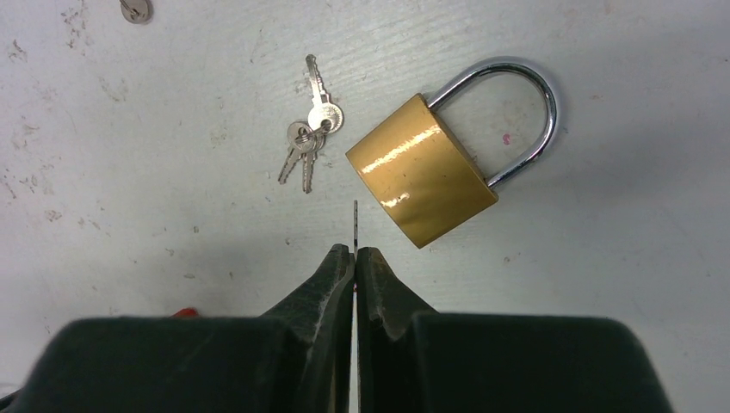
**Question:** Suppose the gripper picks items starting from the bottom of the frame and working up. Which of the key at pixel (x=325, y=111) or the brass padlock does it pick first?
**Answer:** the brass padlock

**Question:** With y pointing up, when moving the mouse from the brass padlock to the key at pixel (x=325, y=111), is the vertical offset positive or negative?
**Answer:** positive

